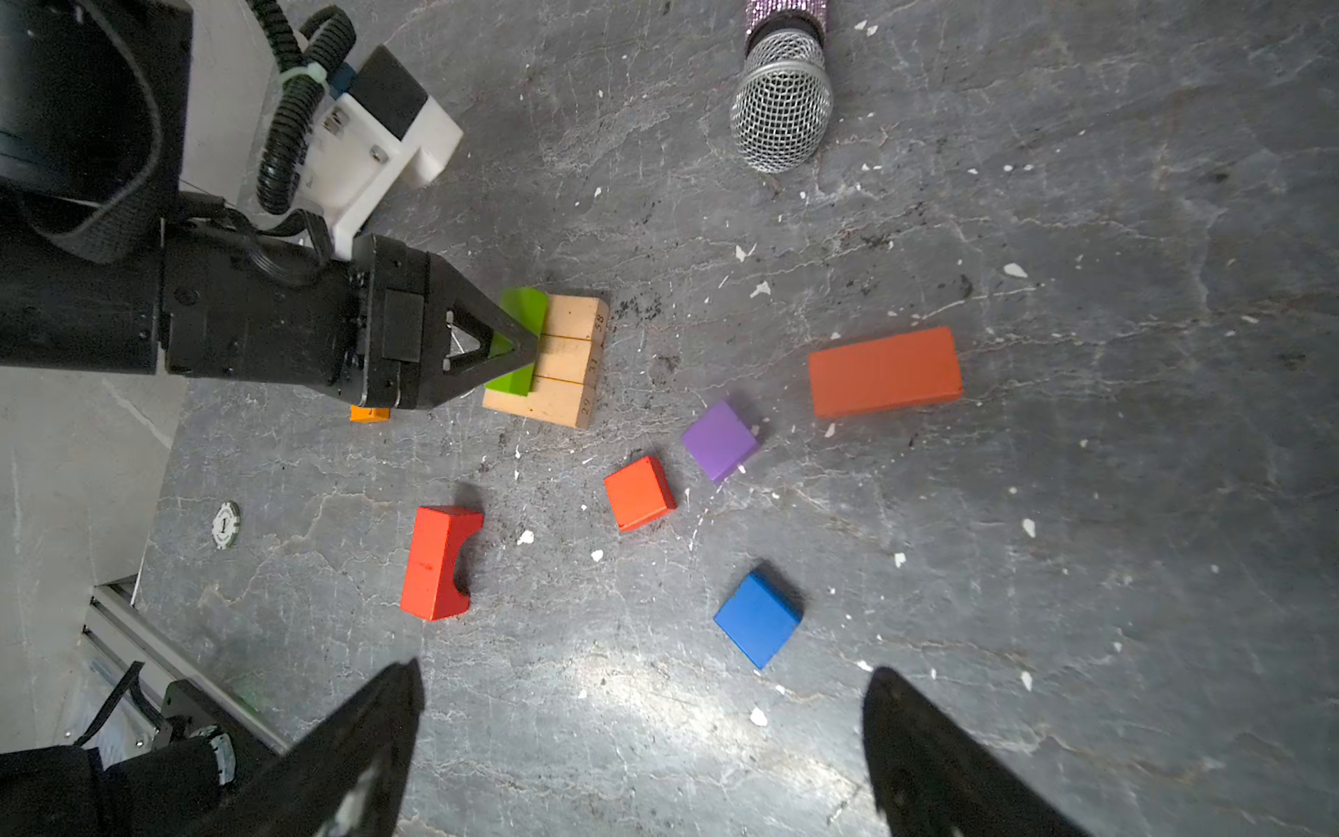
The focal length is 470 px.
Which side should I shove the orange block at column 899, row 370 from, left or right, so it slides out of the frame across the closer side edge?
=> Left.
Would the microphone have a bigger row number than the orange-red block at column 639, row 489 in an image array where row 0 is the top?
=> No.
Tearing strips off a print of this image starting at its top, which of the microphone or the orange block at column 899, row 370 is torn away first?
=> The microphone.
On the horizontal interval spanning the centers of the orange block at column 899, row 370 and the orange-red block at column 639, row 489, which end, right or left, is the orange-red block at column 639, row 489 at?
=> Left.
